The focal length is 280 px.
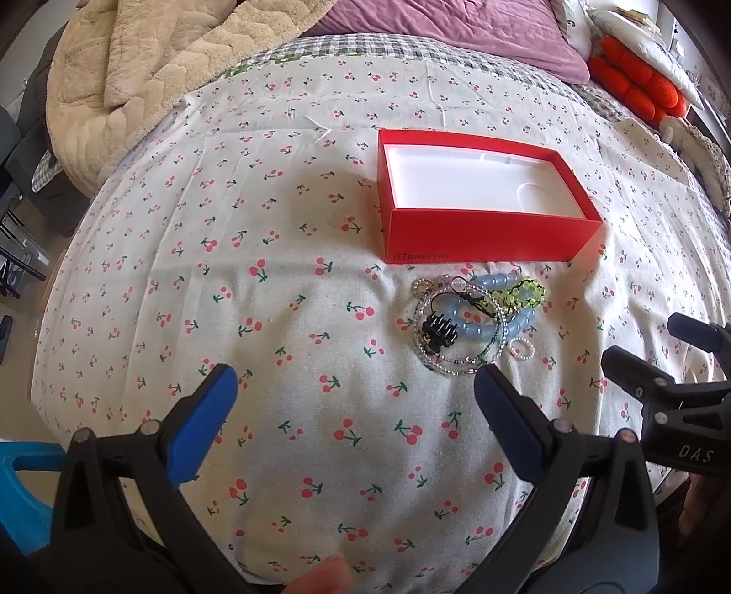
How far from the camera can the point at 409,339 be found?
0.18 m

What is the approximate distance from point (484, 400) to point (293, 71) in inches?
18.23

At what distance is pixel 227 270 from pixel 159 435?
0.15 metres

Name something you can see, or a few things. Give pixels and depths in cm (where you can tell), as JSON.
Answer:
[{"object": "cherry-print sheet", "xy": [273, 320], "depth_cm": 18.2}, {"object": "beige quilt", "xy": [151, 60]}, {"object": "orange plush cushion", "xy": [640, 87]}]

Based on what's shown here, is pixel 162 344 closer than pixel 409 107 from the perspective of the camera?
Yes

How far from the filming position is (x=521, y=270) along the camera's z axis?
202mm

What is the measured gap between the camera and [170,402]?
0.15 meters

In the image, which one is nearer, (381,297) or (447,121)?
(381,297)

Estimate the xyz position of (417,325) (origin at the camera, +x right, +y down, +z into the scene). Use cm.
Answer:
(4.3, 2.5, 18.3)

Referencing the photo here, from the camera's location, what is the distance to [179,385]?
0.528 ft

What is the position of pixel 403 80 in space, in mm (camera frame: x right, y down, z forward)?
(75, -309, 330)

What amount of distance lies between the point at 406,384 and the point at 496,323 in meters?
0.08

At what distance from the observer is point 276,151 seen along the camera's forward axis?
0.26 metres

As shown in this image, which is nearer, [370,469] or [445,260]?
[370,469]

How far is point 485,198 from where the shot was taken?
0.19 meters

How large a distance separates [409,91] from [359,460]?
43.6cm

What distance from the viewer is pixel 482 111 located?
291mm

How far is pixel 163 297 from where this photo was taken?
19.5 cm
